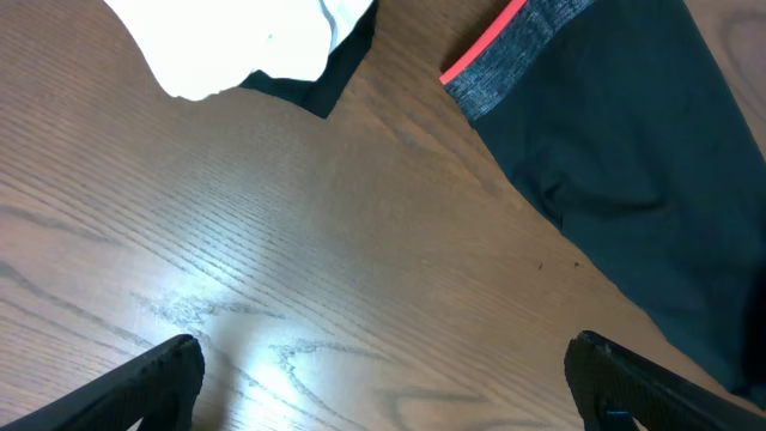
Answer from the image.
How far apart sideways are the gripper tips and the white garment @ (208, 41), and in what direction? Should be 0.113 m left.
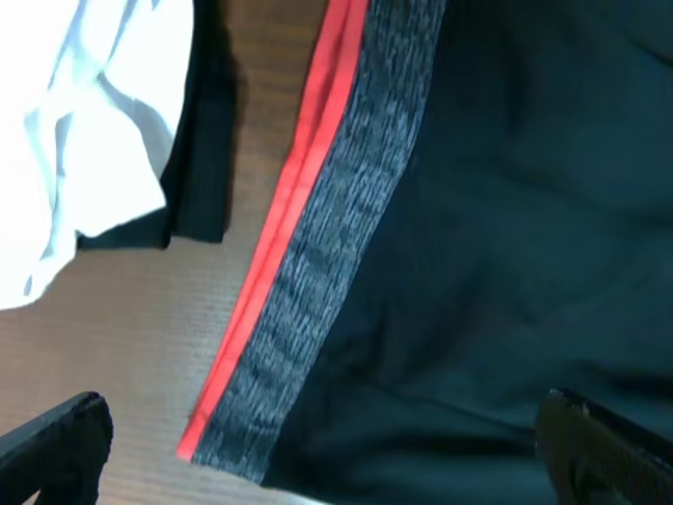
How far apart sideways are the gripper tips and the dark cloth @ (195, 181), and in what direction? Should be 0.059 m left.
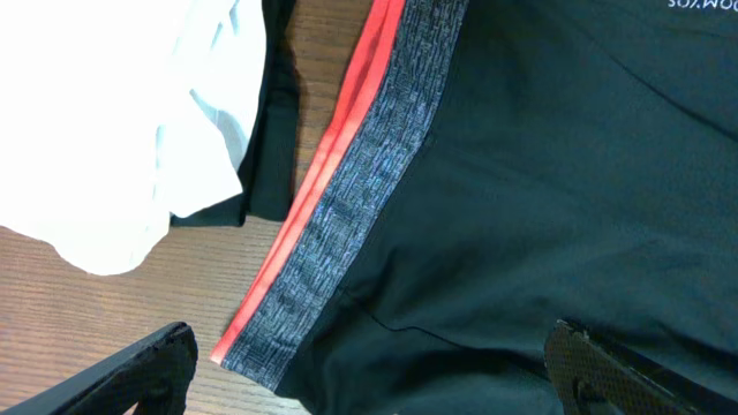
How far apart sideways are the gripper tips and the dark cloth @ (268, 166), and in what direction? Should be 0.059 m left.
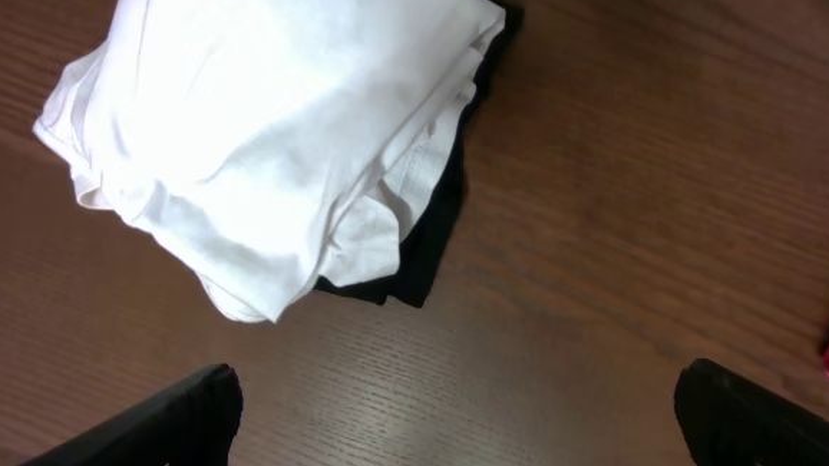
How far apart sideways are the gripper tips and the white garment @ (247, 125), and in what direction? Should be 0.100 m left.
